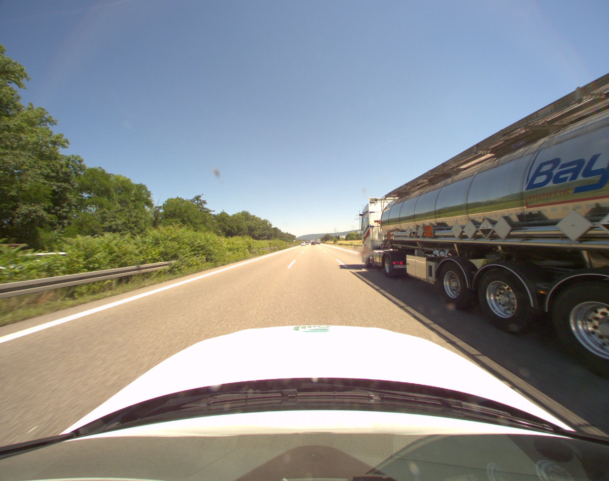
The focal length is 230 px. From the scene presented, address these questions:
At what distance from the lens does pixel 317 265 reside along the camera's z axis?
1444 cm

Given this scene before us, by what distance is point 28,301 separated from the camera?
504 centimetres

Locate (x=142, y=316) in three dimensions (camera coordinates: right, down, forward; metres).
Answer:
(-3.51, 1.62, 4.82)

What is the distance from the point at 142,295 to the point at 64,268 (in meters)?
2.70

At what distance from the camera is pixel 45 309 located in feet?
17.1

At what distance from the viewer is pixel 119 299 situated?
6.33 meters

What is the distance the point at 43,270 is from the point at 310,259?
1507cm

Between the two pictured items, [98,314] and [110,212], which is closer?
[98,314]

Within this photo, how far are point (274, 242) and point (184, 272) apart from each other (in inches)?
1243

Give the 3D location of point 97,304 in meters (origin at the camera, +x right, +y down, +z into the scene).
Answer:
(-5.44, 1.66, 5.86)

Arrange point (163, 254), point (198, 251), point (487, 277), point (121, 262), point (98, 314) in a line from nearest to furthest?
1. point (487, 277)
2. point (98, 314)
3. point (121, 262)
4. point (163, 254)
5. point (198, 251)

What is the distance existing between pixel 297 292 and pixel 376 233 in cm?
619

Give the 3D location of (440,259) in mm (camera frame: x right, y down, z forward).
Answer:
(3857, 592, 6666)

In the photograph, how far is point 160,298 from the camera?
21.4ft

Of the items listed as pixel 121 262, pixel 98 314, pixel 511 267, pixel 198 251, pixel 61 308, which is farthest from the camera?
pixel 198 251

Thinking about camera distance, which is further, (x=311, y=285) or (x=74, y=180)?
(x=74, y=180)

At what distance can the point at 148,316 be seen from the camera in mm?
4820

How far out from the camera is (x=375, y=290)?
7057 mm

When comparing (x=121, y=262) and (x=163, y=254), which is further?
(x=163, y=254)

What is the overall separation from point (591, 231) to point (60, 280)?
10157 mm

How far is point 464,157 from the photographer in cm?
525

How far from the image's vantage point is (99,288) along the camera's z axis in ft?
23.0

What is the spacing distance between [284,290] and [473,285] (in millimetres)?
4915
